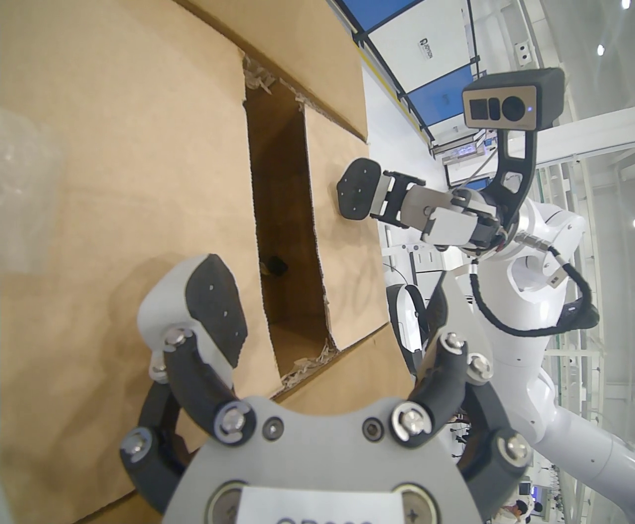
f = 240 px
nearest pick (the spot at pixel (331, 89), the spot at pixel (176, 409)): spot at pixel (176, 409)
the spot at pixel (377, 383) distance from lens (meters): 0.232
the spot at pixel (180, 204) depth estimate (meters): 0.104
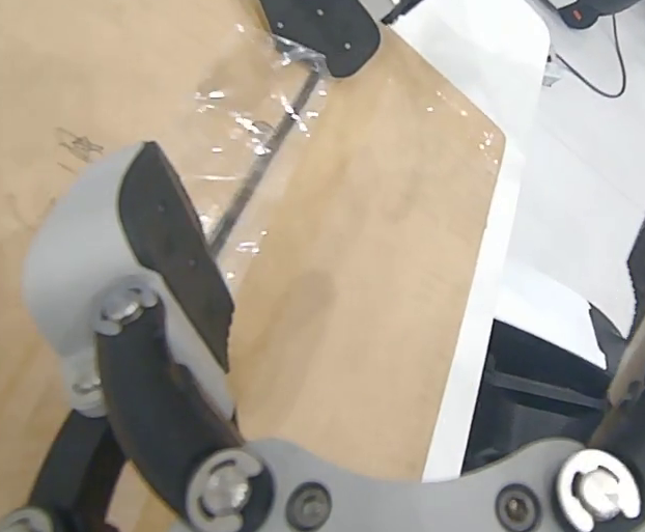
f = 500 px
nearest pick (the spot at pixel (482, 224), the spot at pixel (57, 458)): spot at pixel (57, 458)
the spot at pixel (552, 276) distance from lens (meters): 1.545
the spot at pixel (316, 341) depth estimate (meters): 0.199
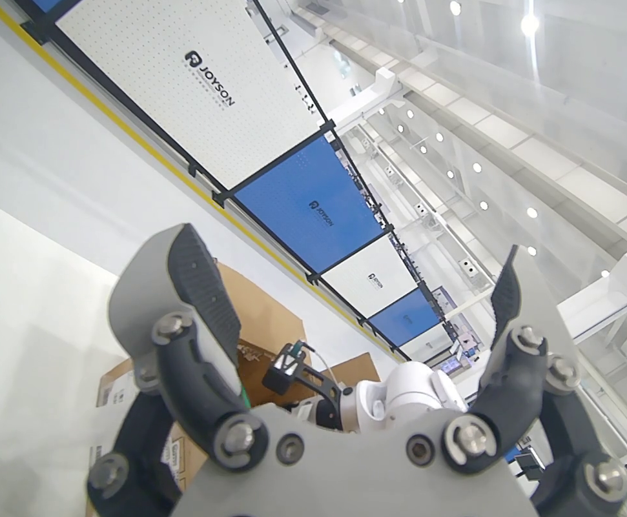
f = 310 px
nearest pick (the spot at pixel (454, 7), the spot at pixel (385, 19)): spot at pixel (454, 7)
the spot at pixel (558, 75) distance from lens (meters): 5.274
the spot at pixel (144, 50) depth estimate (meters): 1.911
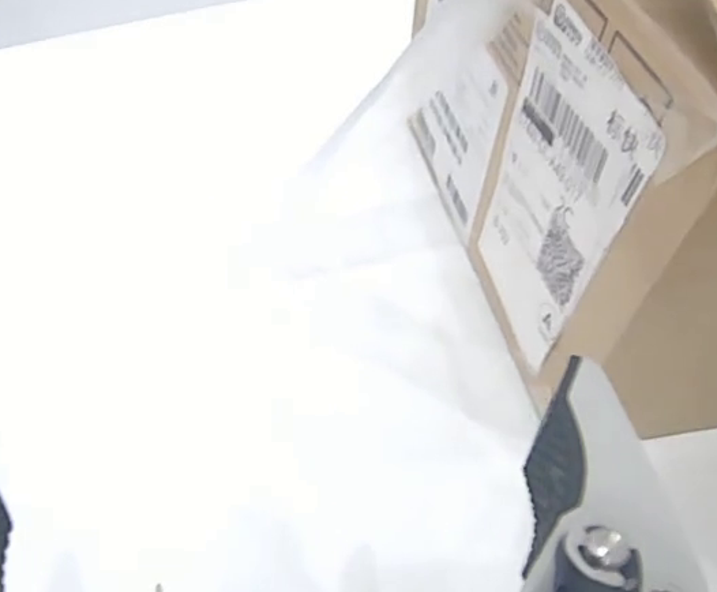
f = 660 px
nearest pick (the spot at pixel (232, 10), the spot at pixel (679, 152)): spot at pixel (679, 152)
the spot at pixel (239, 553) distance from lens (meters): 0.249
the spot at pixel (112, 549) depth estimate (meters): 0.245
